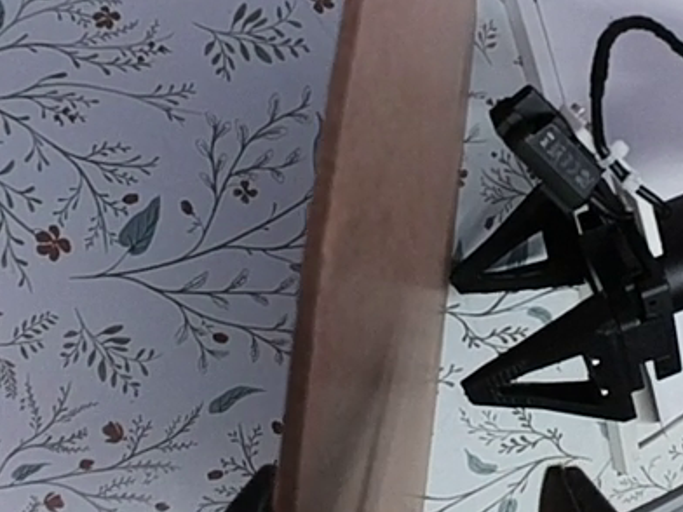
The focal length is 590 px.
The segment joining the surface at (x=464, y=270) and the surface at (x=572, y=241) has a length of 6.4 cm.
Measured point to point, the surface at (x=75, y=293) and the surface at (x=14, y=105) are 10.6 cm apart.
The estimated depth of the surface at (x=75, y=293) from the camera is 29.5 cm.
